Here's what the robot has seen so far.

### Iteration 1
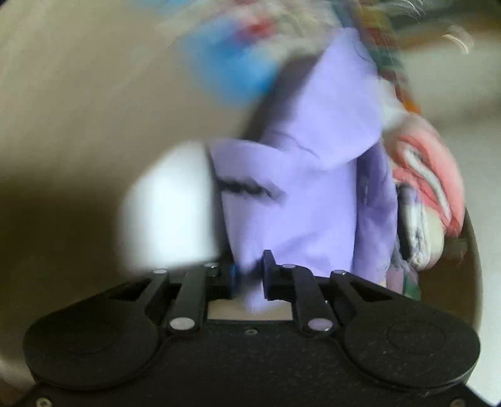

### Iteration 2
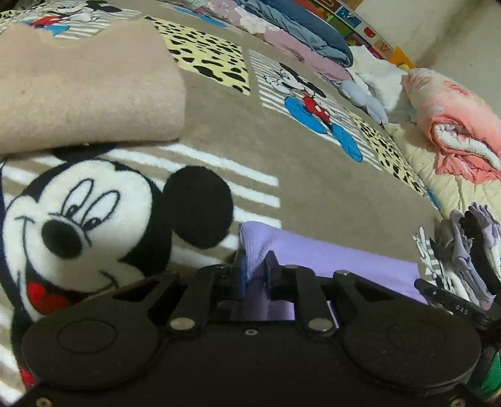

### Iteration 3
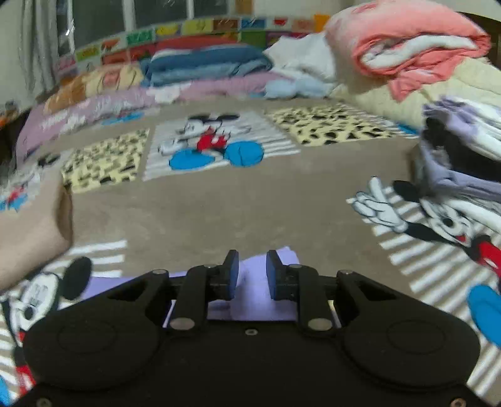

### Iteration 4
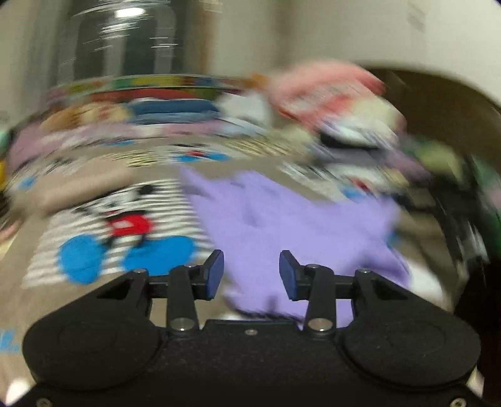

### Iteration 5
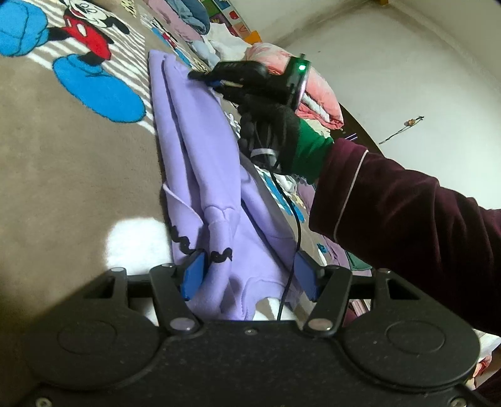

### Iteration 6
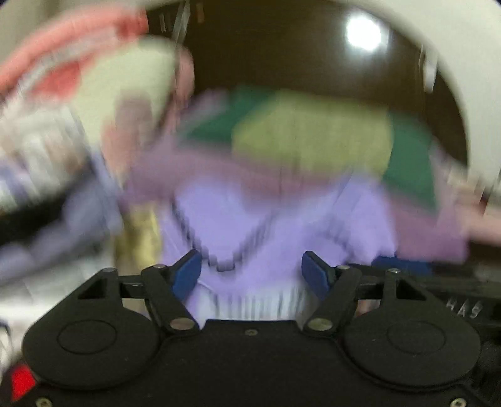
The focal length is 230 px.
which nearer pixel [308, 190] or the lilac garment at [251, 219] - the lilac garment at [251, 219]
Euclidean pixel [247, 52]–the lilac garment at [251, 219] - 56 cm
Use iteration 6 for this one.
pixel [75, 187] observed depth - 15 cm
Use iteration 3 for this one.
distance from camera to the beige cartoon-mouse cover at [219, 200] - 33 cm
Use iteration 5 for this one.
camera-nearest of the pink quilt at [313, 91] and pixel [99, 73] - pixel [99, 73]
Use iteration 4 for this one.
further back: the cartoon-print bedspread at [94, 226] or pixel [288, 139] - pixel [288, 139]
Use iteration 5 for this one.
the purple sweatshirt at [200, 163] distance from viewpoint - 19 cm
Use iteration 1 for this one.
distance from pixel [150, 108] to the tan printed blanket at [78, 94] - 5 cm
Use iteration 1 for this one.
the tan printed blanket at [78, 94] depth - 9 cm
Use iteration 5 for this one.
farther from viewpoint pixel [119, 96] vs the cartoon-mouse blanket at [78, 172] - pixel [119, 96]
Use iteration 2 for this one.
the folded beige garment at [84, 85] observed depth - 12 cm
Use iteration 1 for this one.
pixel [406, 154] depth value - 89 cm
